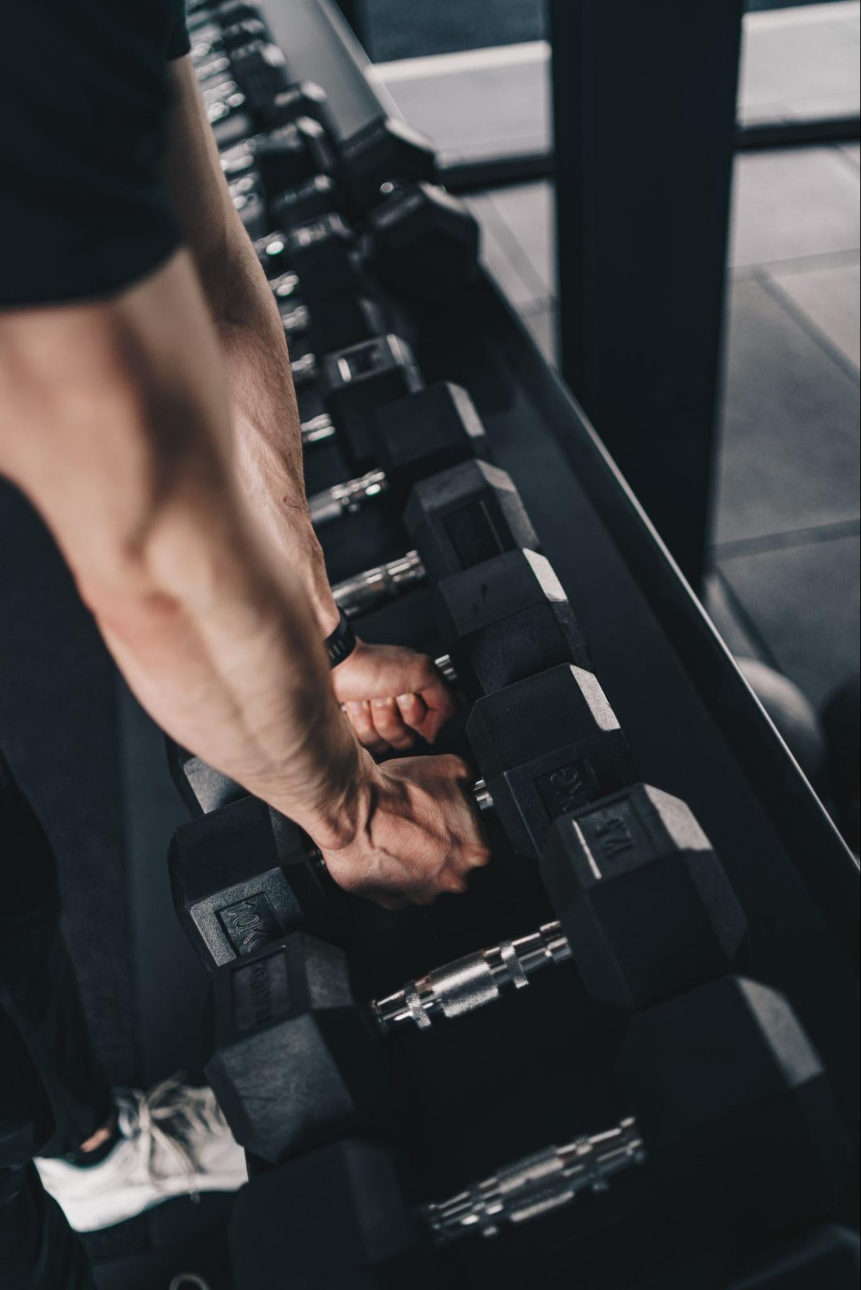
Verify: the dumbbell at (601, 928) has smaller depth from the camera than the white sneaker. Yes.
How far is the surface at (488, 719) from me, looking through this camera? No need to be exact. Approximately 108 cm.
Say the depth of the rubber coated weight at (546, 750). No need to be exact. Approximately 105 cm.
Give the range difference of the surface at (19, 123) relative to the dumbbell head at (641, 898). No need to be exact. Approximately -28 cm.
